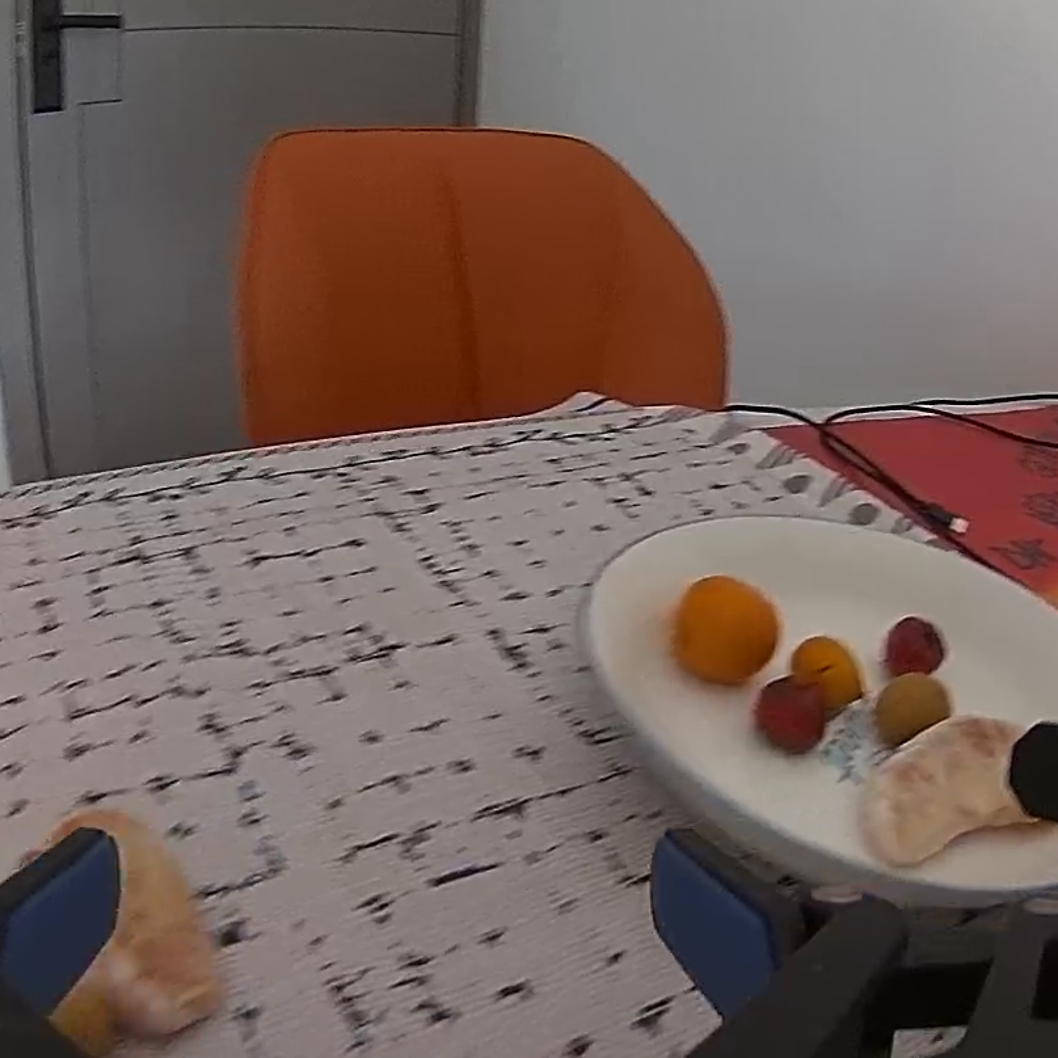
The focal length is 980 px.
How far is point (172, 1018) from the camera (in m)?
0.203
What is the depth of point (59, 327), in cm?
154.2
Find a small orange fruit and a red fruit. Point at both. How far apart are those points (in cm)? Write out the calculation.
Small orange fruit: at (724, 639), depth ≈ 31.4 cm
Red fruit: at (913, 644), depth ≈ 32.2 cm
Offset in the image plane ≈ 8.0 cm
Depth offset = 32.2 - 31.4 = 0.8 cm
Straight-line distance = √(offset in the image plane² + depth offset²) = √(8.0² + 0.8²) = 8.0 cm
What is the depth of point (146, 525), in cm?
43.0
